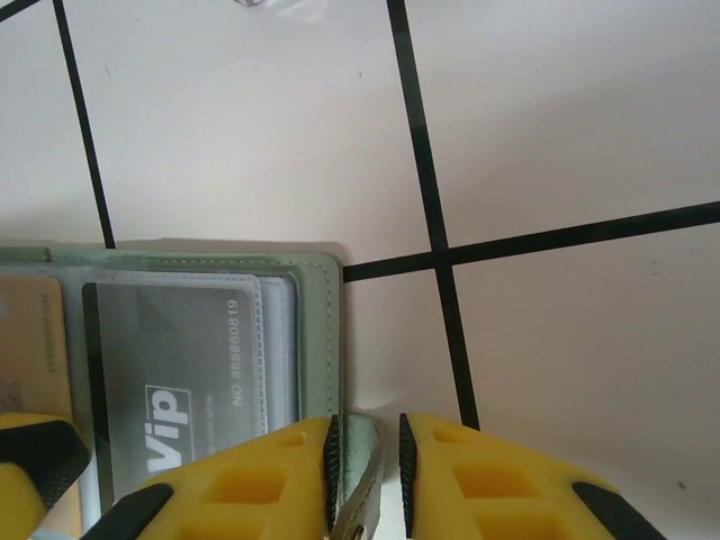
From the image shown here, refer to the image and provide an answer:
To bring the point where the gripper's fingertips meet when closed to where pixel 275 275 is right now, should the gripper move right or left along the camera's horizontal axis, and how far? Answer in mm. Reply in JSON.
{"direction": "left", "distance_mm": 23}

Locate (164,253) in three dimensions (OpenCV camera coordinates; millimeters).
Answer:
(-56, -6, 126)

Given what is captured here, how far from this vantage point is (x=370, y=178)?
106 millimetres

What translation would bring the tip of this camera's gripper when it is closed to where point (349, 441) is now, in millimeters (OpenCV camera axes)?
(-5, 8, 19)

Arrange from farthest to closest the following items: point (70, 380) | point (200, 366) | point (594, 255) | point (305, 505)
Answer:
point (70, 380) → point (200, 366) → point (594, 255) → point (305, 505)

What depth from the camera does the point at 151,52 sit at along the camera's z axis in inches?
4.84

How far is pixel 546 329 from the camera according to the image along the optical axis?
96mm

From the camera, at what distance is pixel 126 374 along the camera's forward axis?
12.4 centimetres

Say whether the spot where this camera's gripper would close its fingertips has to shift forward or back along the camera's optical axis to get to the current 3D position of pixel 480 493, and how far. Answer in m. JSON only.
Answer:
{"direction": "back", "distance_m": 0.020}

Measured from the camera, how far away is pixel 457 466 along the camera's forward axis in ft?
0.228

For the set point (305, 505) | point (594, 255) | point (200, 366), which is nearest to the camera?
point (305, 505)

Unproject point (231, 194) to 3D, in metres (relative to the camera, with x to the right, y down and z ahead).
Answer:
(-0.035, -0.022, 0.119)

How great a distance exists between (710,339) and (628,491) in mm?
36

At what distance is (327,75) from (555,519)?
9.9 cm

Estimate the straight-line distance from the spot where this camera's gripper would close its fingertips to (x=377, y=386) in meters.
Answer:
0.020

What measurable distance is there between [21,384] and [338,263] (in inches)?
4.52

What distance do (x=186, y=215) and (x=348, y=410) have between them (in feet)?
0.229

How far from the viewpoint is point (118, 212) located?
0.438ft

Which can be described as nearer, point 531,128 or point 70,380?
point 531,128

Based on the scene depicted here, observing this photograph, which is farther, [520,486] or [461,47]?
[461,47]

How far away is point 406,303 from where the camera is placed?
0.106m

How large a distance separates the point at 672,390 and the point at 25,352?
0.583ft

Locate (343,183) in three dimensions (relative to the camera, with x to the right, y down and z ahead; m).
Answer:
(-0.004, -0.022, 0.108)

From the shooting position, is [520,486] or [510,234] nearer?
[520,486]

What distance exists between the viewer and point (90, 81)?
0.432 ft

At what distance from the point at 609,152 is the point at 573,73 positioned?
0.057ft

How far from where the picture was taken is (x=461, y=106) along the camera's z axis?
3.81 inches
